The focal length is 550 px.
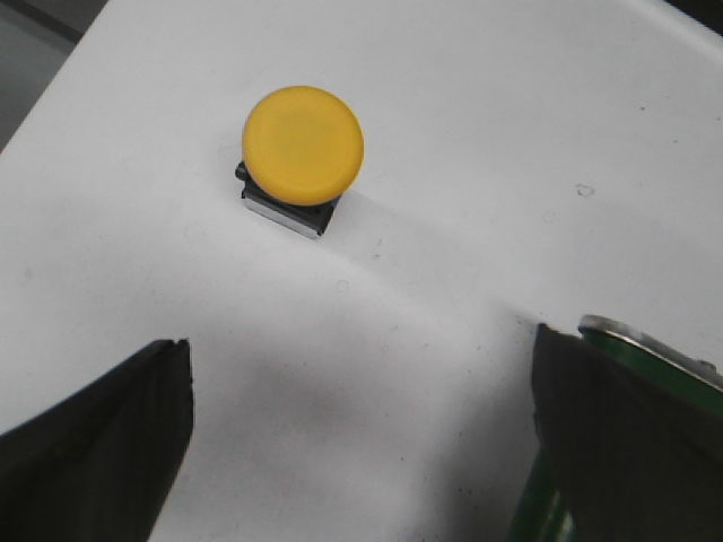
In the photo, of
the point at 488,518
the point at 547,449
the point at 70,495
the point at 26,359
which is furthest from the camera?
the point at 488,518

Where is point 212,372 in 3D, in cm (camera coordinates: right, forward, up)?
(-6.2, 23.0, -5.2)

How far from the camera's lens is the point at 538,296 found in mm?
259

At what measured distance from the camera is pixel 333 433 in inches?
9.25

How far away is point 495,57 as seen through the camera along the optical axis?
275 mm

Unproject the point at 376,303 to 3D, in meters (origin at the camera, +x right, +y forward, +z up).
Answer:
(0.006, 0.247, -0.026)

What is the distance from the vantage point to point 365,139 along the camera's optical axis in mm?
257

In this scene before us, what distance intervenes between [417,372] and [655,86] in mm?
193

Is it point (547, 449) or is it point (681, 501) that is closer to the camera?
point (681, 501)

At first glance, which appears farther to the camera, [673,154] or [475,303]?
[673,154]

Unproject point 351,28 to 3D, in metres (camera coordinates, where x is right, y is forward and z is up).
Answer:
(-0.005, 0.264, 0.103)

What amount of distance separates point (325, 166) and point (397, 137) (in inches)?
3.74

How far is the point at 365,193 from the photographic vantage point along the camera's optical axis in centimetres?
25.3

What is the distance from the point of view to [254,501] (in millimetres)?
226

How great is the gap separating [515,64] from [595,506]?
0.231 m

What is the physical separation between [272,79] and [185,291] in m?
0.103

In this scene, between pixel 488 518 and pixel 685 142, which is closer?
pixel 488 518

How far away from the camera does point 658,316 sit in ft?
0.876

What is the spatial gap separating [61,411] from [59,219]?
0.574ft

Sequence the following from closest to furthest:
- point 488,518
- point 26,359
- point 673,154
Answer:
point 26,359 < point 488,518 < point 673,154

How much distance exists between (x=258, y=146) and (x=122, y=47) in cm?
11.7

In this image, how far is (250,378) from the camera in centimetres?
23.3

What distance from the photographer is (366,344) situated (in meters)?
0.243
